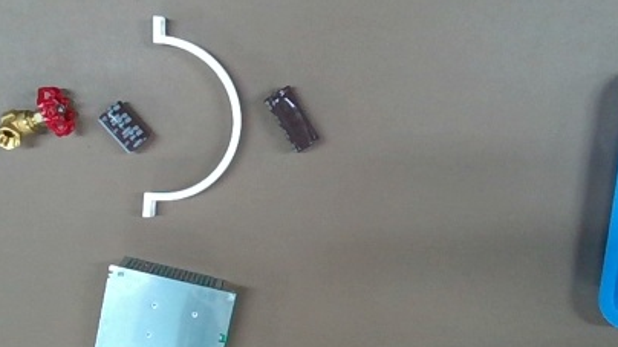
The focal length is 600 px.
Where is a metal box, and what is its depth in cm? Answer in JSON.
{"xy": [165, 320], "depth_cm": 60.2}
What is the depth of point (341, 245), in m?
0.622
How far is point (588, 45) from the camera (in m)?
0.580
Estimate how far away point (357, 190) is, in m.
0.611
